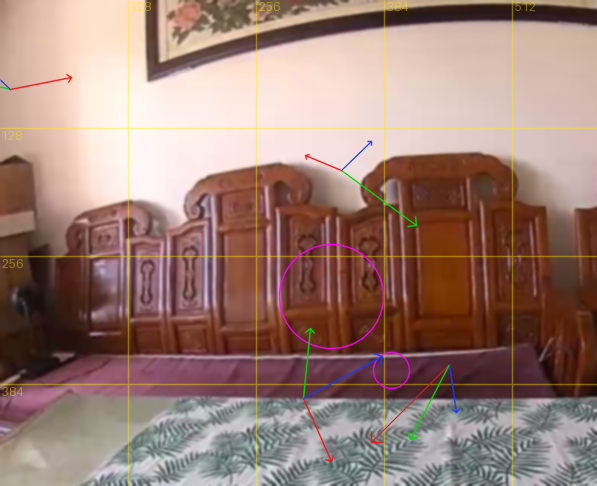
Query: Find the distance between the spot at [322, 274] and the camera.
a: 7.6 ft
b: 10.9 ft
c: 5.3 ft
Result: c
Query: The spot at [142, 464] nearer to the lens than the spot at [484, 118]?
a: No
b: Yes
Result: b
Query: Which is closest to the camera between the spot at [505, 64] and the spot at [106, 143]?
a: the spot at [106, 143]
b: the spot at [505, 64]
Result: b
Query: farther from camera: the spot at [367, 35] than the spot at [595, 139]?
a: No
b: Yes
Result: b
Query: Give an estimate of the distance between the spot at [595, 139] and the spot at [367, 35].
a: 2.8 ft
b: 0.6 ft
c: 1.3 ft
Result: a
